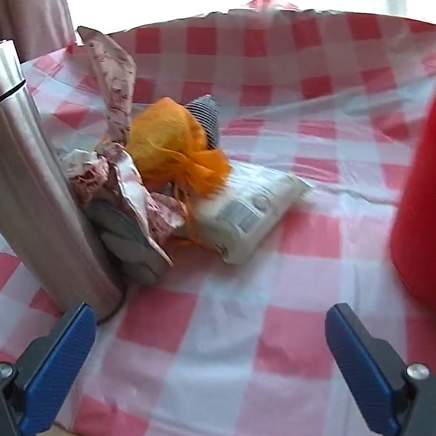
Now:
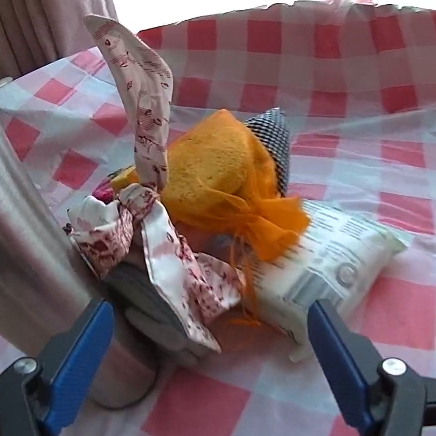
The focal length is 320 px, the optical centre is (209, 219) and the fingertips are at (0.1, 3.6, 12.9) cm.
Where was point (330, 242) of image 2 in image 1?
[248, 182]
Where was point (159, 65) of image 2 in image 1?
[127, 60]
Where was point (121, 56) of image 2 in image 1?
[100, 54]
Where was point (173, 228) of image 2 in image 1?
[135, 167]
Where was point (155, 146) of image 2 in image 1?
[122, 113]
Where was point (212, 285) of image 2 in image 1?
[163, 213]
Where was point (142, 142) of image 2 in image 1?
[113, 111]
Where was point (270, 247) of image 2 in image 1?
[203, 184]
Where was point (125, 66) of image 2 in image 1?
[103, 61]
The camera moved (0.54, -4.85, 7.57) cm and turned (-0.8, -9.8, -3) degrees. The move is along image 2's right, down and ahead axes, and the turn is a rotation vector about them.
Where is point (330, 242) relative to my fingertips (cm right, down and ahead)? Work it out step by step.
In image 1: (248, 182)
Lens distortion: small
With the camera's turn undone = (248, 182) rotated by (0.8, 9.8, 3) degrees = (308, 180)
Shift in y = 180 - 242 = -62 px
Pixels from centre = 180 - 219 = -39 px
Depth = (focal length * move down - pixels from centre * move ahead) / shift = (320 * (-4.85) - (-39) * 7.57) / (-62) = (-1552 - (-295.23)) / (-62) = -1256.77 / (-62) = 20.3 cm
Right of the camera ~ 8.1 cm
Down from the camera ~ 1.6 cm
From the fingertips = (right, down, depth) - fingertips = (8.1, 1.6, 20.3) - (0.1, 3.6, 12.9) = (8.0, -2.0, 7.4) cm
Between the fingers? no
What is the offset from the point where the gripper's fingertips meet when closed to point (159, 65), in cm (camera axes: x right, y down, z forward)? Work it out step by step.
In image 1: (127, 60)
Lens distortion: too large to triangulate
Depth ~ 14.0 cm
Right of the camera ~ -2.4 cm
Down from the camera ~ -7.4 cm
From the fingertips = (right, down, depth) - fingertips = (-2.4, -7.4, 14.0) - (0.1, 3.6, 12.9) = (-2.5, -11.0, 1.1) cm
Between the fingers? no
